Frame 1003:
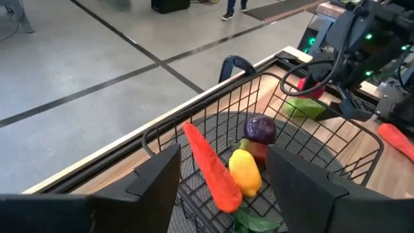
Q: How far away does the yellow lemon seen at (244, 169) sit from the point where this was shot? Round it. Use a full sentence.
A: The depth of the yellow lemon seen at (244, 169) is 0.33 meters.
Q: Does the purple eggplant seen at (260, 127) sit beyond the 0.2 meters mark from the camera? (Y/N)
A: Y
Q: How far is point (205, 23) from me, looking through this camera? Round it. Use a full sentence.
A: In this image, the depth of point (205, 23) is roughly 3.21 meters.
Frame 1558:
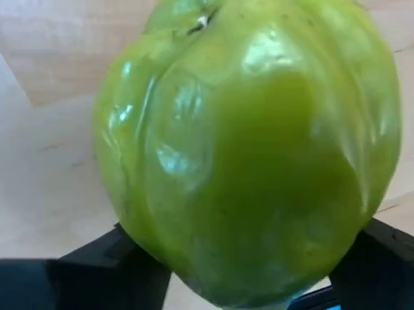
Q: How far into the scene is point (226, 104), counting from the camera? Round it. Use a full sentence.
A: The depth at point (226, 104) is 0.06 meters.
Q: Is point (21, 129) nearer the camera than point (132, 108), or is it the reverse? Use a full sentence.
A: Point (21, 129) and point (132, 108) differ in depth, and the closer of them is point (132, 108).
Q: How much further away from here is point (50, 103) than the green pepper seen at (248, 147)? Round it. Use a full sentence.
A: Subtracting the depth of the green pepper seen at (248, 147) from that of point (50, 103) gives 0.05 meters.
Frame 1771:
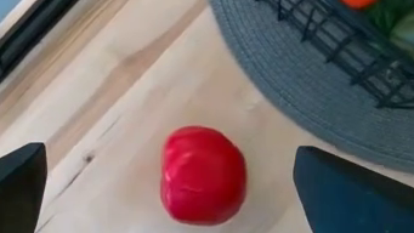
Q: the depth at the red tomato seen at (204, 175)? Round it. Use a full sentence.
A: The z-distance from the camera to the red tomato seen at (204, 175) is 0.27 meters.
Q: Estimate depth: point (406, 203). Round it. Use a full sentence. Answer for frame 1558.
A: Measured from the camera, point (406, 203) is 0.15 meters away.
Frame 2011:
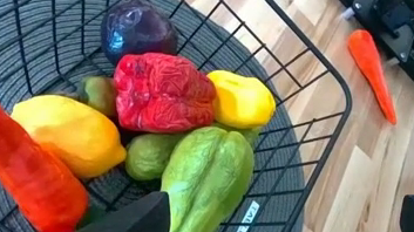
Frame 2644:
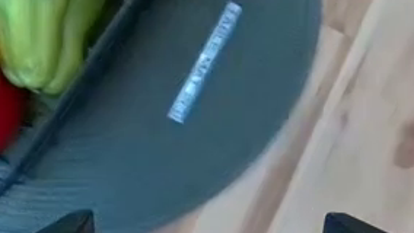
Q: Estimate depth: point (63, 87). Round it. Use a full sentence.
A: The range from the camera to point (63, 87) is 0.26 meters.
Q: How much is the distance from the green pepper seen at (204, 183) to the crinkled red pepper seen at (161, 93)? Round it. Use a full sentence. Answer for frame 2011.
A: The straight-line distance between the green pepper seen at (204, 183) and the crinkled red pepper seen at (161, 93) is 0.07 meters.
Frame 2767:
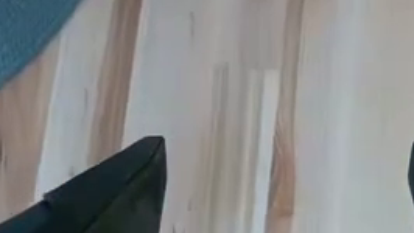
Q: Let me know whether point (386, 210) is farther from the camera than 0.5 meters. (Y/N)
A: N
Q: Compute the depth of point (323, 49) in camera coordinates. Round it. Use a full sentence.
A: The camera is separated from point (323, 49) by 0.30 meters.
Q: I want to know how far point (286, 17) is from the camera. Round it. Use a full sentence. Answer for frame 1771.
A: Relative to the camera, point (286, 17) sits at a depth of 0.34 meters.
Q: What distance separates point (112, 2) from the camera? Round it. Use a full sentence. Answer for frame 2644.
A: Looking through the camera, point (112, 2) is about 0.28 meters away.
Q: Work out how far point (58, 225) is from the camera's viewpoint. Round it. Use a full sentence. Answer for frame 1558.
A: From the lens, point (58, 225) is about 0.13 meters away.
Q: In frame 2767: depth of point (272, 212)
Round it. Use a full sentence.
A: Measured from the camera, point (272, 212) is 0.30 meters away.
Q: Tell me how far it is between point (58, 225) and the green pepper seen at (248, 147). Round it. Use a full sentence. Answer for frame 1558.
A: Measured point to point, point (58, 225) and the green pepper seen at (248, 147) are 0.11 meters apart.
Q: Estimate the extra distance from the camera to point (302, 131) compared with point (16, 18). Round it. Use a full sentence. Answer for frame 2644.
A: Taking point (16, 18) as the reference, point (302, 131) is farther away by 0.09 meters.
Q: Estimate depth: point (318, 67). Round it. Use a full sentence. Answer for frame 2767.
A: Relative to the camera, point (318, 67) sits at a depth of 0.30 meters.
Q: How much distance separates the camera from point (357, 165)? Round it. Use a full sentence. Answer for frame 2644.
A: Seen from the camera, point (357, 165) lies at a depth of 0.32 meters.
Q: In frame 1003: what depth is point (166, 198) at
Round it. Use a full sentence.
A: Measured from the camera, point (166, 198) is 0.08 meters away.
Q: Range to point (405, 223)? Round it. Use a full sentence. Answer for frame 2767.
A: The depth at point (405, 223) is 0.30 meters.
